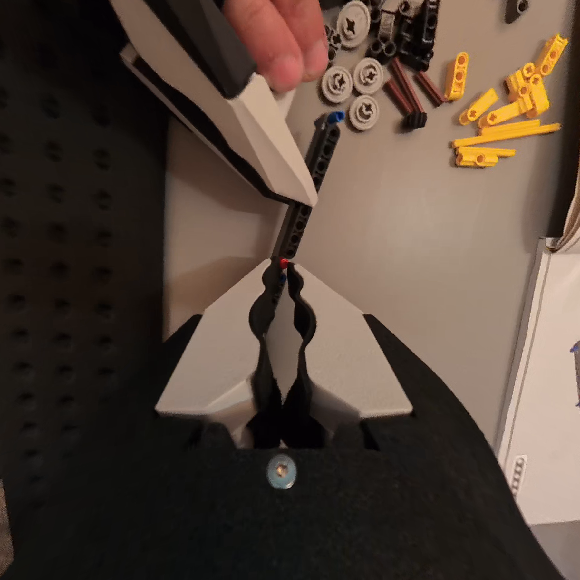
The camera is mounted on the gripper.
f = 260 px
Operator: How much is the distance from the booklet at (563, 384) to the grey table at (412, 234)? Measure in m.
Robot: 0.188 m
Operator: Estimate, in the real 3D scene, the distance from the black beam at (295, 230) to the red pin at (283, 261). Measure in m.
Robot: 0.019 m
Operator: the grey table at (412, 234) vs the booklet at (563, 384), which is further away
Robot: the booklet
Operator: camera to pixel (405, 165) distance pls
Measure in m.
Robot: 0.175 m
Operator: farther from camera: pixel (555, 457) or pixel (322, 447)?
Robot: pixel (555, 457)
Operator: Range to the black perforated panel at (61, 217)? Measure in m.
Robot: 0.144 m
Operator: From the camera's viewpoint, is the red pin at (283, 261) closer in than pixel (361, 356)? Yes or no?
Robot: no
